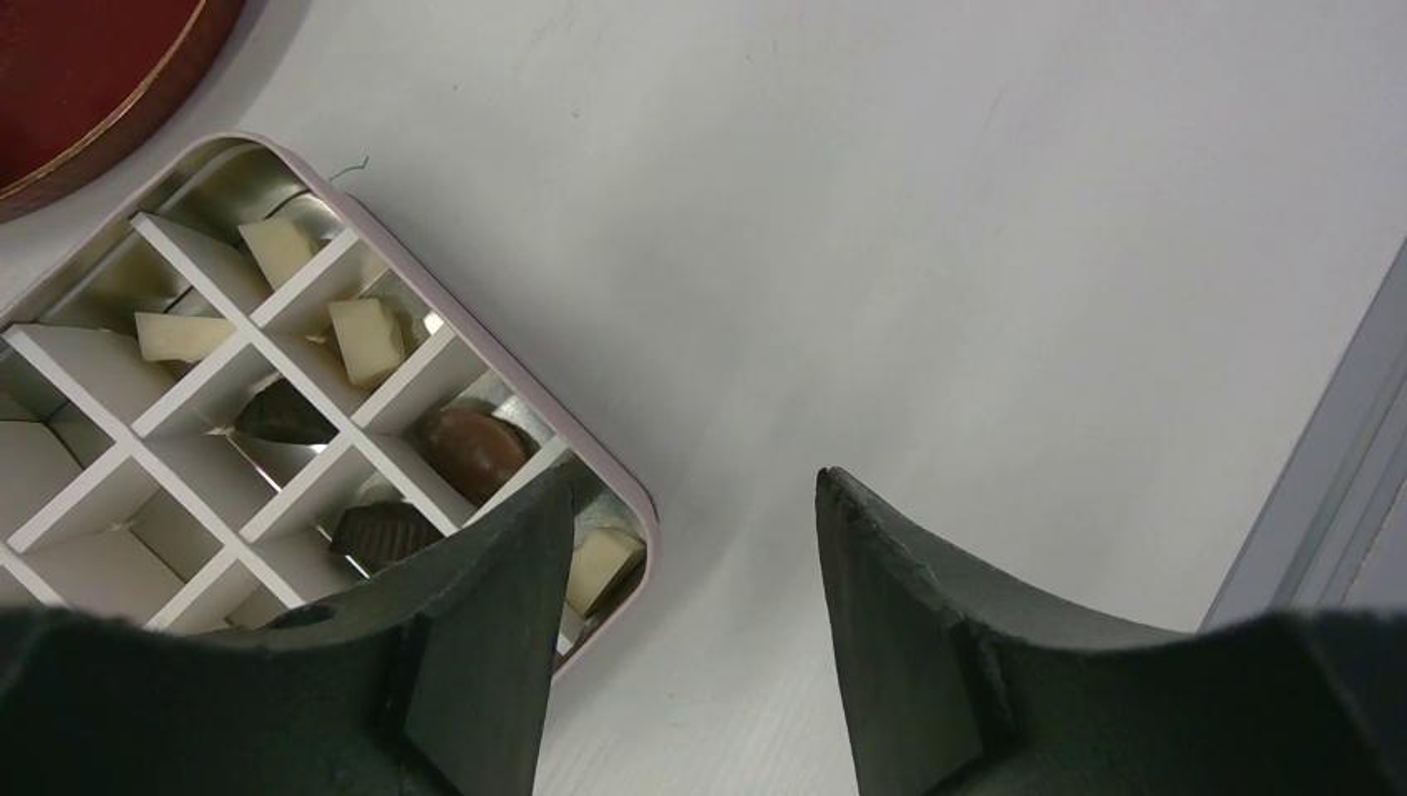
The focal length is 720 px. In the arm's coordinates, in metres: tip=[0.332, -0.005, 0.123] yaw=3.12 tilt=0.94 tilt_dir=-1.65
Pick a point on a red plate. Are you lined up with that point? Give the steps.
Red plate: at (105, 58)
Where the gripper would land if lowered vertically: (669, 462)
Offset right in the image ≈ -0.198 m
Offset up in the image ≈ 0.141 m
Image right, in the arm's axes = (cos(yaw), sin(yaw)) = (cos(3.12), sin(3.12)) = (-1.000, 0.022)
Image up, in the arm's axes = (-sin(yaw), cos(yaw)) = (-0.022, -1.000)
Move = offset right · image right + offset up · image up = -0.198 · (-1.000, 0.022) + 0.141 · (-0.022, -1.000) = (0.195, -0.145) m
New position = tip + move = (0.332, -0.005) + (0.195, -0.145) = (0.527, -0.150) m
Distance to move = √(0.195² + (-0.145)²) = 0.243 m
Lined up (within 0.02 m)? 0.243 ≥ 0.02, so no
